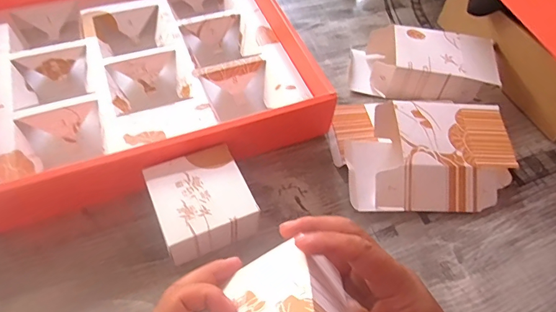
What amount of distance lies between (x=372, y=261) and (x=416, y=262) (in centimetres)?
15.1

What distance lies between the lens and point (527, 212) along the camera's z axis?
17.45 inches

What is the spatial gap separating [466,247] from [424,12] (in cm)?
40.4

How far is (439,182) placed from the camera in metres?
0.433

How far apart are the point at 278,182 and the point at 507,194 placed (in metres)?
0.265

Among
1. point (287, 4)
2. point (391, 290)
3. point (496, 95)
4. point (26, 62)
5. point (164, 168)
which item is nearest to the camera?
point (391, 290)

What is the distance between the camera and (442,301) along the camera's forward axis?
15.16 inches

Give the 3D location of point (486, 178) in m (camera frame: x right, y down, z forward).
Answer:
(0.234, 0.025, 0.445)

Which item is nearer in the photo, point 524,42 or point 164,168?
point 164,168

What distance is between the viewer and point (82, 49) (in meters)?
0.503

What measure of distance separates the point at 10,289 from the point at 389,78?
46.6cm

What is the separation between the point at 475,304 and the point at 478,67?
288mm

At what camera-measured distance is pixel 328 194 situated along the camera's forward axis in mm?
441

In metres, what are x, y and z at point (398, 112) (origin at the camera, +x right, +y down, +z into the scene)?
(0.139, -0.050, 0.458)

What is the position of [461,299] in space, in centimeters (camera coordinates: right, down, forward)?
(17.8, 14.0, 38.6)

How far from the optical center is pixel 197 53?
1.772ft

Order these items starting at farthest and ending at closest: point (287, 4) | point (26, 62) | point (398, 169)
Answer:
1. point (287, 4)
2. point (26, 62)
3. point (398, 169)

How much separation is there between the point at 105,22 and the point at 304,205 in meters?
0.367

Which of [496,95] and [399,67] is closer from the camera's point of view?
[399,67]

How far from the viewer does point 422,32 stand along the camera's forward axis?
0.532 m

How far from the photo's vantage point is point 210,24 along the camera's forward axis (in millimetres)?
542

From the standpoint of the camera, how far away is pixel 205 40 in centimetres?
54.3

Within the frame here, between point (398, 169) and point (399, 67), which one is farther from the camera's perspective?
point (399, 67)
